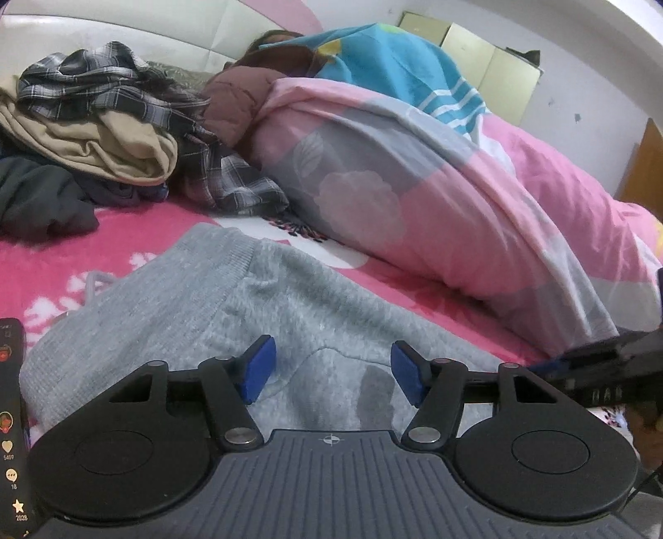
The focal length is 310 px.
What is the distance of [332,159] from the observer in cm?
35.7

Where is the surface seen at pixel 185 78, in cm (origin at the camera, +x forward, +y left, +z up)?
(56.3, 34.4, 45.4)

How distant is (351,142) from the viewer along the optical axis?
34.6 centimetres

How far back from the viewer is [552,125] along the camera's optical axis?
182.8 centimetres

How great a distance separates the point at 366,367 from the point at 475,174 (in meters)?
0.254

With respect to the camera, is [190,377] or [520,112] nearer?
[190,377]

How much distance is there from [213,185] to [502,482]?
33.3 cm

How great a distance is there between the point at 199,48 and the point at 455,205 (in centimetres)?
84.4

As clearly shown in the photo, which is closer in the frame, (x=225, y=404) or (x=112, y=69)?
(x=225, y=404)

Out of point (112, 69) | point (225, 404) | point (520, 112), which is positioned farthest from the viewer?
point (520, 112)

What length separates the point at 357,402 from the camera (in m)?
0.151

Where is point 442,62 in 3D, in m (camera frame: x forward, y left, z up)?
(0.396, -0.176, 0.338)

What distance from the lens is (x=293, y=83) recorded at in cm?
39.0

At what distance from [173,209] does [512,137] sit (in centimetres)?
43.1

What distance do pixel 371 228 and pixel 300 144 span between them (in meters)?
0.141

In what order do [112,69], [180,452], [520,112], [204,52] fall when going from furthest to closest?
[520,112]
[204,52]
[112,69]
[180,452]

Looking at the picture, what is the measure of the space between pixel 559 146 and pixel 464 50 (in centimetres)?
108.1

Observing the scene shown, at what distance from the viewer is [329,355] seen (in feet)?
0.557

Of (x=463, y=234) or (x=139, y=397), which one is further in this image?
(x=463, y=234)

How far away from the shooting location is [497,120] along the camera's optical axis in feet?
1.192

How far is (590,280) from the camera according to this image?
0.299m

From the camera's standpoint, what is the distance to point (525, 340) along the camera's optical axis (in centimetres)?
38.9

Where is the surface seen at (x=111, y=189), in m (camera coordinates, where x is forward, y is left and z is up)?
(0.234, 0.211, 0.079)
